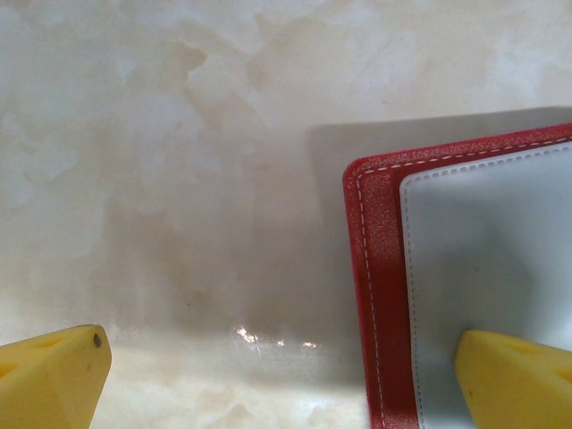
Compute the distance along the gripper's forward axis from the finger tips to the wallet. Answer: Roughly 7 millimetres.
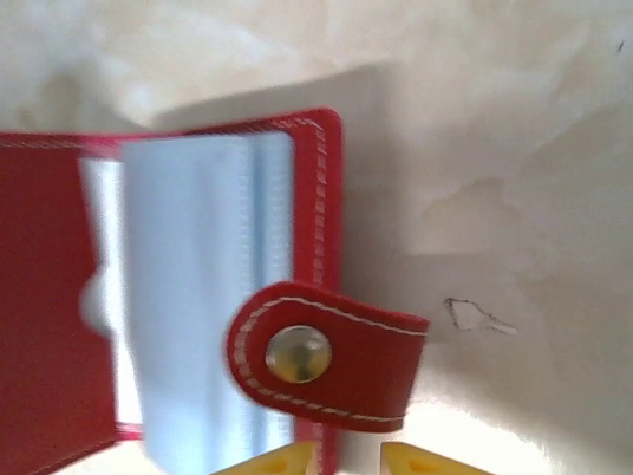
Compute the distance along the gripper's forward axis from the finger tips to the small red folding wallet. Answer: Roughly 36 millimetres.
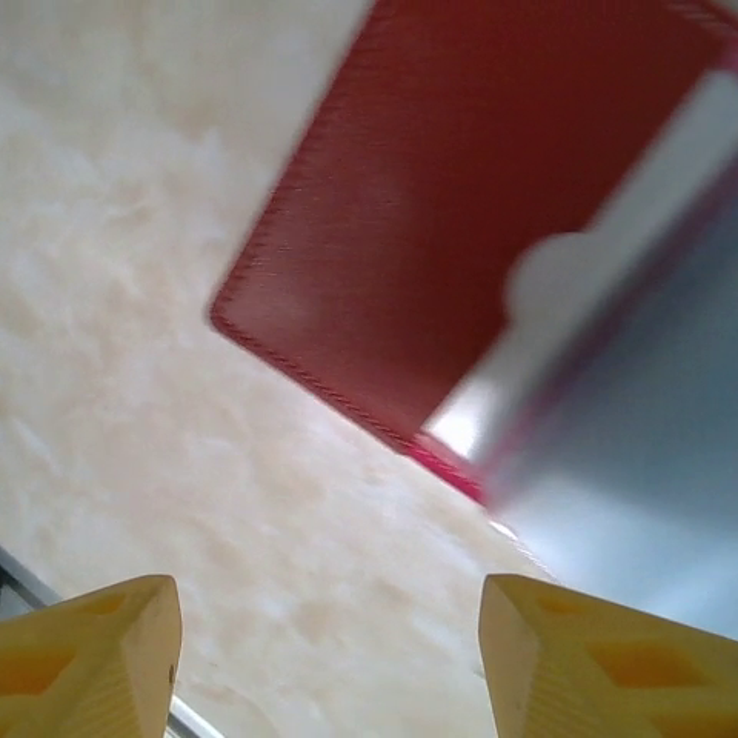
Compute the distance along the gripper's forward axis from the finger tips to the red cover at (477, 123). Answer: Roughly 68 millimetres.
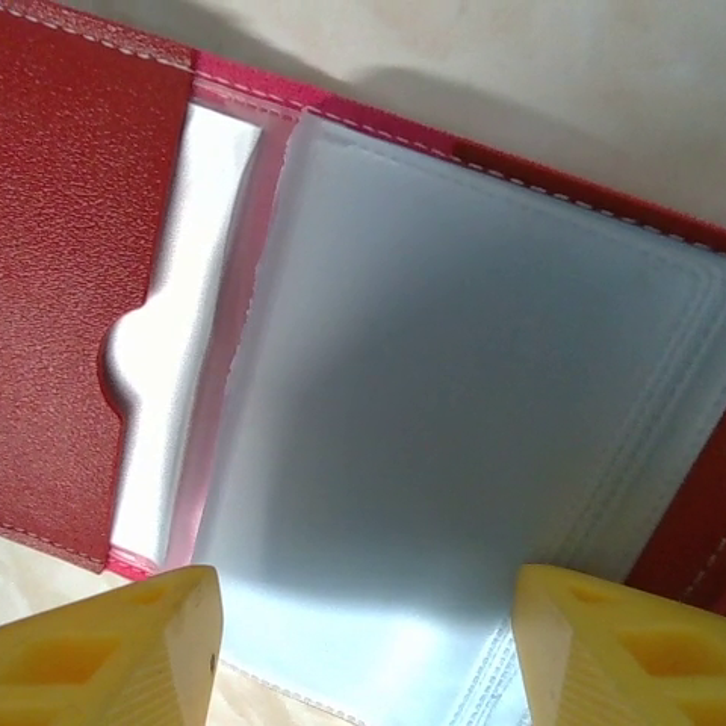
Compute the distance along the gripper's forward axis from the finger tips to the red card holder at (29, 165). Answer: Roughly 41 millimetres.
